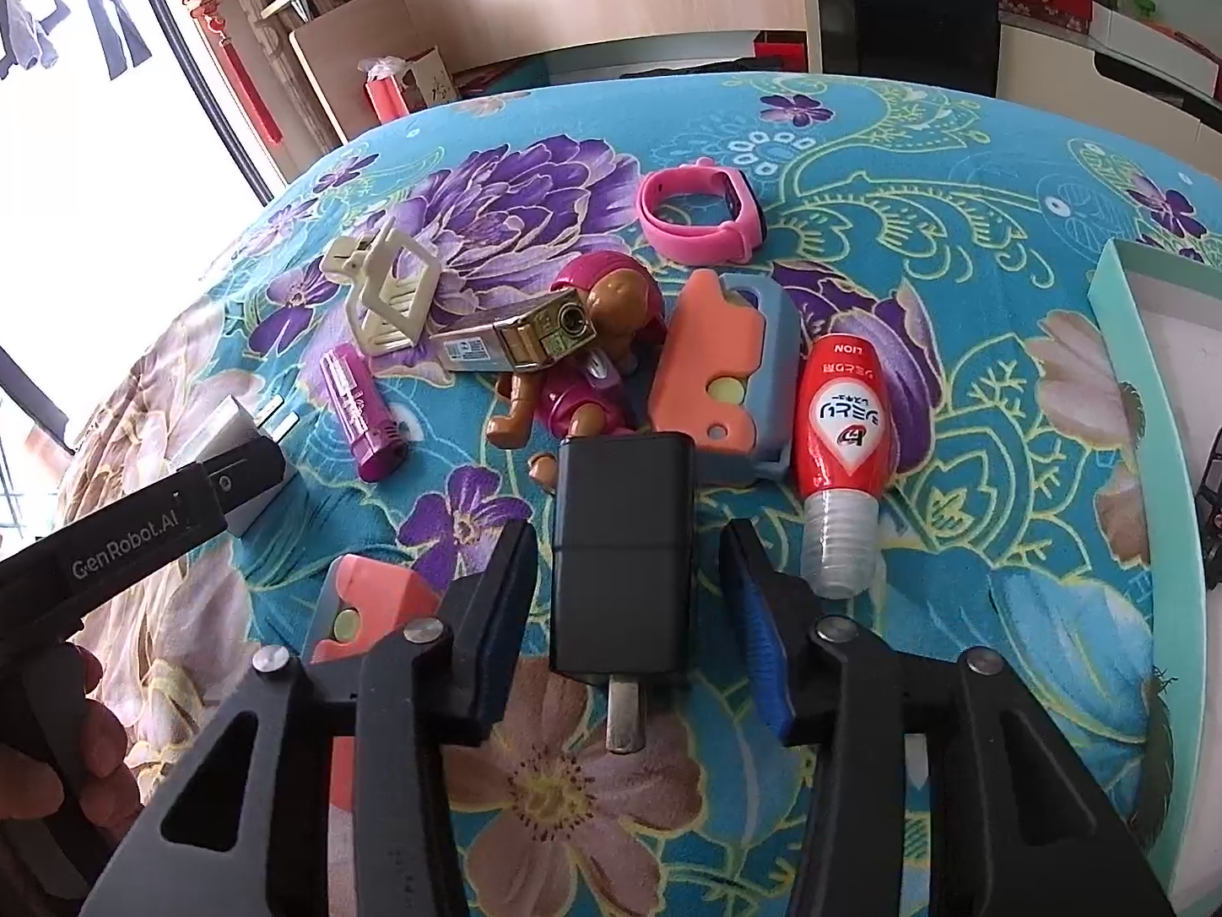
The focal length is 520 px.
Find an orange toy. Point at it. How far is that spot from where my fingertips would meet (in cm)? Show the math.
Where the fingertips would meet: pixel (627, 542), depth ≈ 12.9 cm
Orange toy: pixel (711, 369), depth ≈ 14.5 cm
Ahead = object depth − fingertip depth = 14.5 − 12.9 = 1.6 cm
Right of the fingertips ≈ 2.4 cm
Down from the fingertips ≈ -4.5 cm
Distance = √(ahead² + right² + down²) = √(1.6² + 2.4² + (-4.5)²) = 5.3 cm
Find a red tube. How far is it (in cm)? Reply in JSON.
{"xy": [846, 428], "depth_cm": 12.4}
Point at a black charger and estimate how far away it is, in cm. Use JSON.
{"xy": [622, 555], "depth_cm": 9.7}
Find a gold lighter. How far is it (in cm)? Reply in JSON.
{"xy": [516, 339], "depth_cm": 13.6}
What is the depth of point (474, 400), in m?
0.180
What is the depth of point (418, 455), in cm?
16.9
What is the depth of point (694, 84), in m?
0.305
